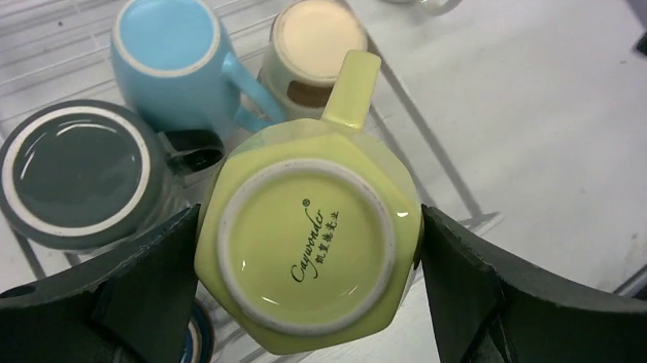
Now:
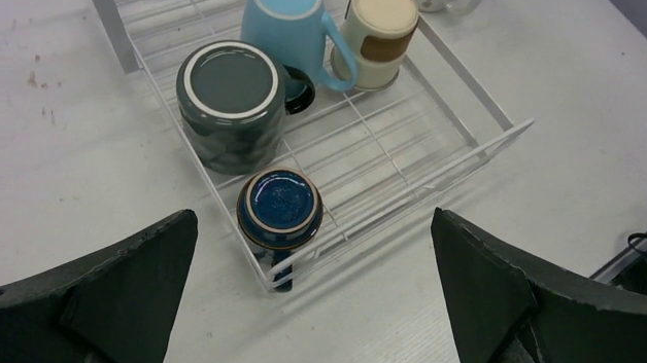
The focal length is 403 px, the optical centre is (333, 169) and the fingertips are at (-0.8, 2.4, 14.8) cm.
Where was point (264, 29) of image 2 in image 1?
[136, 85]
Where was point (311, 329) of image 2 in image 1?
out of view
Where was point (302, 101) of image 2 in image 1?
[207, 154]
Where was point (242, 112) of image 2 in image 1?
[91, 226]
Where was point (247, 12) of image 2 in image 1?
[113, 59]
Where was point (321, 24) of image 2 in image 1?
[223, 71]
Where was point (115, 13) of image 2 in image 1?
out of view
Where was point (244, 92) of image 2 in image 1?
[96, 193]
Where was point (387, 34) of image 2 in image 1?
[318, 82]
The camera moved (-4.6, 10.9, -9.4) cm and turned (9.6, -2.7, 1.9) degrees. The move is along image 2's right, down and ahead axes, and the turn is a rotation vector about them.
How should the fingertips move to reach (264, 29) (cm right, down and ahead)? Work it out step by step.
In image 1: (136, 85)
Lens distortion: small
Corrected for the turn = (136, 85) rotated by (-9.6, 2.7, -1.9) degrees = (161, 161)
Shift in y = 161 - 29 = 132 px
Pixels from centre = 161 - 169 = -8 px
Depth = (focal length * move down - pixels from centre * move ahead) / shift = (403 * 10.9 - (-8) * (-9.4)) / 132 = (4392.7 - 75.2) / 132 = 4317.5 / 132 = 32.7 cm
Right of the camera = (x - centre x) * depth / focal length = (264 - 333) * 32.7 / 403 = -5.6 cm
Down from the camera = (y - centre y) * depth / focal length = (29 - 169) * 32.7 / 403 = -11.4 cm
From the fingertips = (right, down, depth) - fingertips = (-5.6, -11.4, 32.7) - (-0.8, 2.4, 14.8) = (-4.8, -13.8, 17.9) cm
Between the fingers? no
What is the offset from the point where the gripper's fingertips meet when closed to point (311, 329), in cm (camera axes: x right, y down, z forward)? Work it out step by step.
In image 1: out of view, so can't triangulate
Depth by eye ~ 36.9 cm
Right of the camera = (x - centre x) * depth / focal length = (311 - 333) * 36.9 / 403 = -2.0 cm
Down from the camera = (y - centre y) * depth / focal length = (329 - 169) * 36.9 / 403 = 14.7 cm
From the fingertips = (right, down, depth) - fingertips = (-2.0, 14.7, 36.9) - (-0.8, 2.4, 14.8) = (-1.2, 12.3, 22.1) cm
Between the fingers? no
